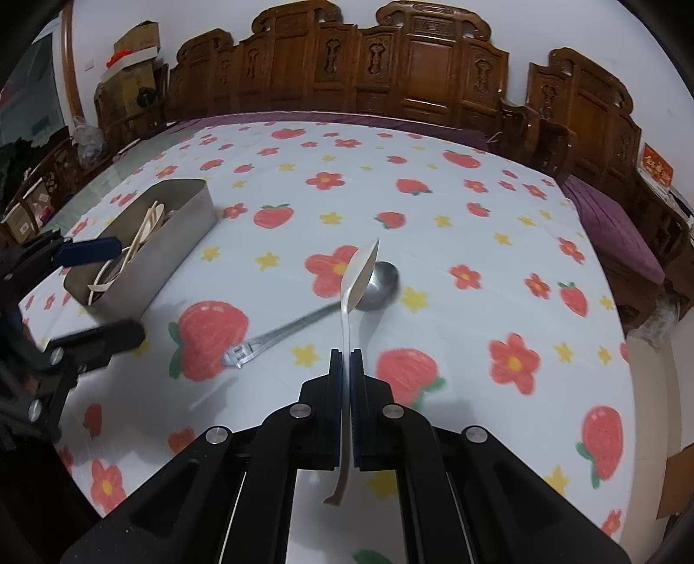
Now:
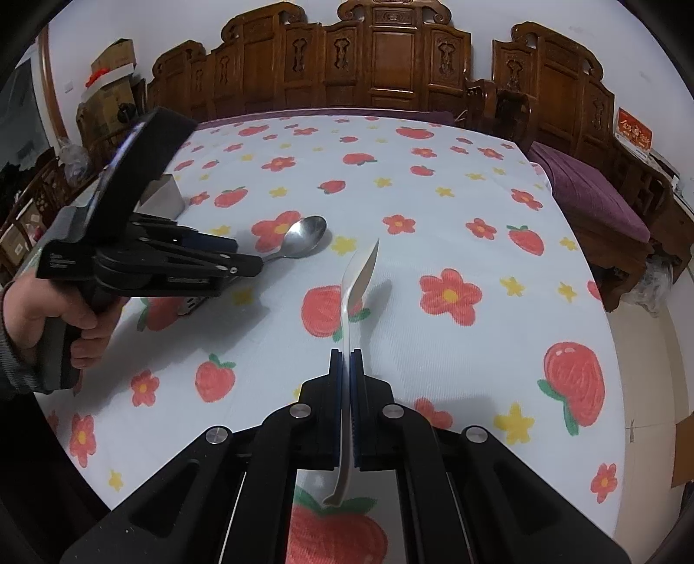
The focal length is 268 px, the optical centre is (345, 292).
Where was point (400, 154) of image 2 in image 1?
[453, 186]
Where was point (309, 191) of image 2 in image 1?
[365, 221]
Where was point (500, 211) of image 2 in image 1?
[551, 265]
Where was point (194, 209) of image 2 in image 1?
[230, 224]
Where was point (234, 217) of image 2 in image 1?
[281, 244]
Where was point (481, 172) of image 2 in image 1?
[531, 215]
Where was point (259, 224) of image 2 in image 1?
[314, 258]
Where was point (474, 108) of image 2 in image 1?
[511, 134]
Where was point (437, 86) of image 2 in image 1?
[470, 104]
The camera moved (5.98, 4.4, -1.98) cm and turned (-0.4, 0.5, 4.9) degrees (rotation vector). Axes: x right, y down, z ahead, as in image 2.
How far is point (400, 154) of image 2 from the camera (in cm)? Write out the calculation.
Match in image 1: (453, 186)
Lens distortion: too large to triangulate
Depth ≈ 38.8 cm
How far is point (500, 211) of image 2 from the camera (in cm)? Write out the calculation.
Match in image 1: (551, 265)
Lens distortion: too large to triangulate
Depth ≈ 28.7 cm
